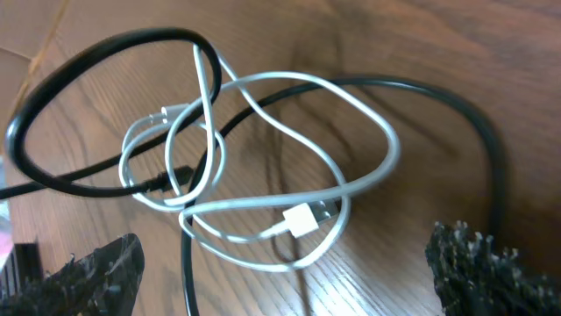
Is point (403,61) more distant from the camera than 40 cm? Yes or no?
no

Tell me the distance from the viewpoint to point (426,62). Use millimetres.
Depth: 136 mm.

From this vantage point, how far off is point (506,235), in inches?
It's about 4.2 in away.

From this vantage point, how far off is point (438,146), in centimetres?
It's roughly 12.5 cm from the lens.

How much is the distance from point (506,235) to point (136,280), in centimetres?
It comes to 13.3 cm.

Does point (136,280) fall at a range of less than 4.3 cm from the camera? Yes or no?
no

